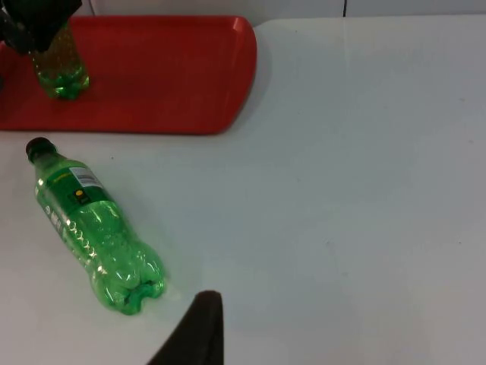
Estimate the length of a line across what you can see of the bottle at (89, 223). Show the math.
Physical size ≈ 5.8 cm
Edges: (62, 240), (117, 206)
Apparent size = sqrt((117 - 62)^2 + (240 - 206)^2) = 65 px
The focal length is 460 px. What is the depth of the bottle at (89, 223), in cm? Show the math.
Distance = focal length * physical size / apparent size = 460 * 5.8 / 65 = 41.0 cm
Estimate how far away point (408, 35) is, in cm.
67.9
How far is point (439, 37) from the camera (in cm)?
67.2
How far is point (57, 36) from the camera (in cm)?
56.3
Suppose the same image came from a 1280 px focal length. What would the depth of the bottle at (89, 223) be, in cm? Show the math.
Distance = focal length * physical size / apparent size = 1280 * 5.8 / 65 = 114.2 cm
